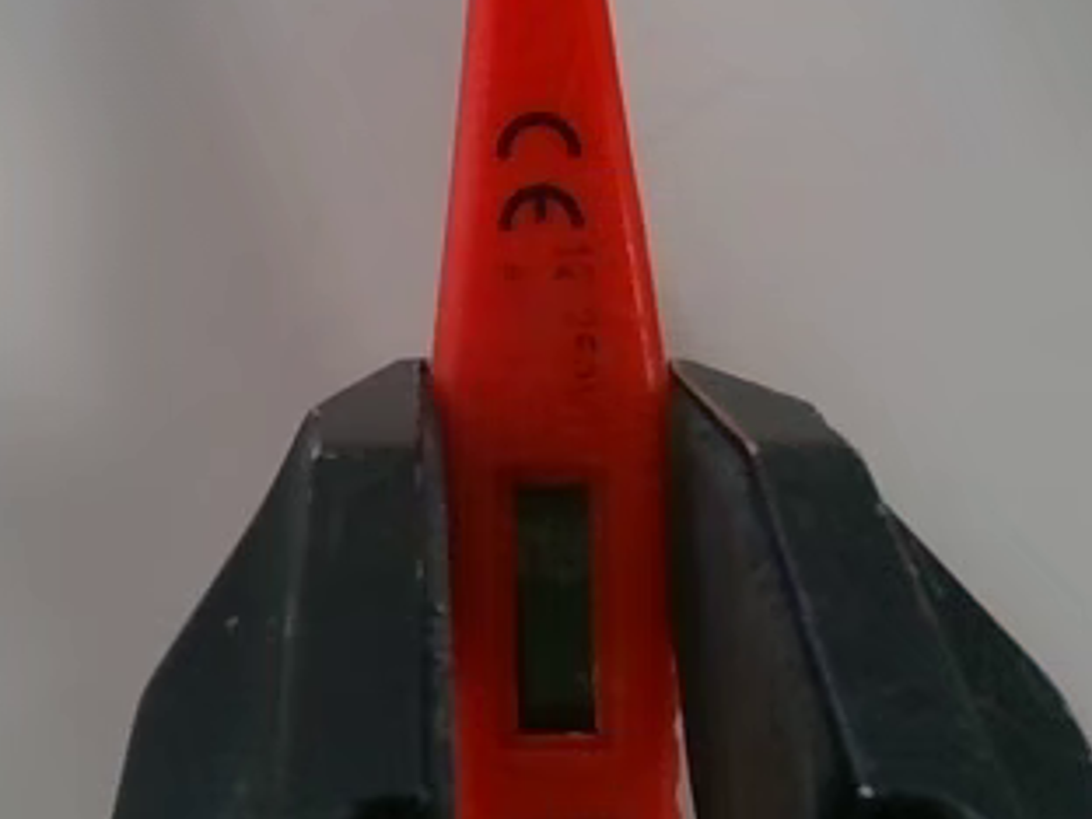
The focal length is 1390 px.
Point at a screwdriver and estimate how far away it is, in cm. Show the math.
Pixel: (547, 372)
Edge pixels: (440, 319), (657, 314)
Size in the image = sqrt((657 - 440)**2 + (319 - 314)**2) = 217 px
Real size ~ 1.4 cm
Depth = focal length * real size / size in the image = 1390 * 1.4 / 217 = 9.0 cm
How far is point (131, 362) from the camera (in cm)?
12.6
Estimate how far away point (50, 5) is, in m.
0.13
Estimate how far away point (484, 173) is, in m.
0.09
